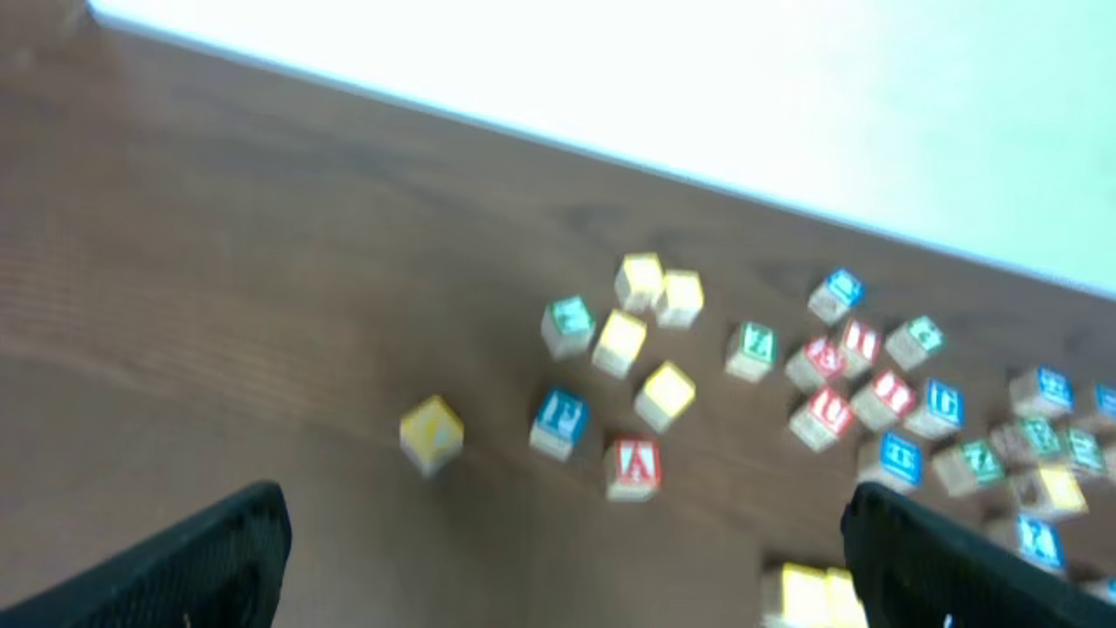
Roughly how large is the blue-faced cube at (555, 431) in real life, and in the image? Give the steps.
Real span ≈ 4.4 cm
Edges: (545, 452), (573, 396)
Span in the image = √((573 - 545)² + (452 - 396)²) = 63 px
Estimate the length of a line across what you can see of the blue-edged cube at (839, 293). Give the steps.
Real span ≈ 4.6 cm
Edges: (818, 315), (855, 278)
Span in the image = √((855 - 818)² + (315 - 278)²) = 52 px
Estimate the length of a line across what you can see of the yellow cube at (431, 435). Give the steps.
Real span ≈ 3.9 cm
Edges: (411, 410), (450, 457)
Span in the image = √((450 - 411)² + (457 - 410)²) = 61 px
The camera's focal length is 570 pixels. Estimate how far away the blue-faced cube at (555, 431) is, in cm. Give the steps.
Depth = focal length · real span / span in the image = 570 · 4.4 / 63 = 39.8 cm
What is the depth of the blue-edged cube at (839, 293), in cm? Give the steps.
Depth = focal length · real span / span in the image = 570 · 4.6 / 52 = 50.4 cm
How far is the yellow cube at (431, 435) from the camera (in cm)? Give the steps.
Depth = focal length · real span / span in the image = 570 · 3.9 / 61 = 36.4 cm
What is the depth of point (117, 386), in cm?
36.5
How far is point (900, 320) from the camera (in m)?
0.543
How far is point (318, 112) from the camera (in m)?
0.543
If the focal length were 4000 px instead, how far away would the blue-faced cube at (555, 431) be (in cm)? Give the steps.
Depth = focal length · real span / span in the image = 4000 · 4.4 / 63 = 279.4 cm
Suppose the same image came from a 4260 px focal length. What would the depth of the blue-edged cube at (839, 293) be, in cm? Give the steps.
Depth = focal length · real span / span in the image = 4260 · 4.6 / 52 = 376.8 cm
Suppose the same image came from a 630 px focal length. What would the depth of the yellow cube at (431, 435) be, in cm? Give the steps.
Depth = focal length · real span / span in the image = 630 · 3.9 / 61 = 40.3 cm
